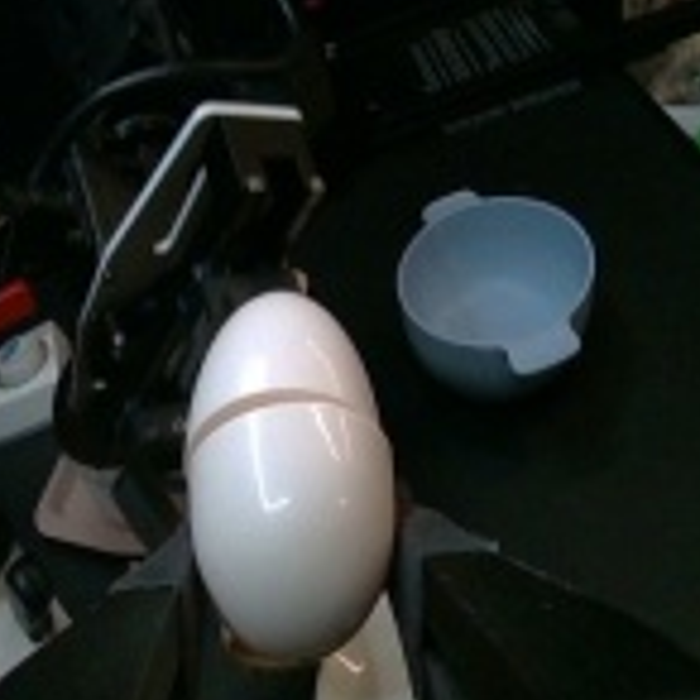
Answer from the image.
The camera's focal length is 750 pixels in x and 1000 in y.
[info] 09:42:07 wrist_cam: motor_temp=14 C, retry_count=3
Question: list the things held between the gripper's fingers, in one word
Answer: egg

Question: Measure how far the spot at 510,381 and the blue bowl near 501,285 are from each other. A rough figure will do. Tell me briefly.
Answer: Somewhere around 5 inches.

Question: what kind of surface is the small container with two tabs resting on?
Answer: a flat black surface

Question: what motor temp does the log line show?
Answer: the motor temp is 14 c.

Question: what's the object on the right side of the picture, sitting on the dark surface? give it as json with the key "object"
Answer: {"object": "bowl"}

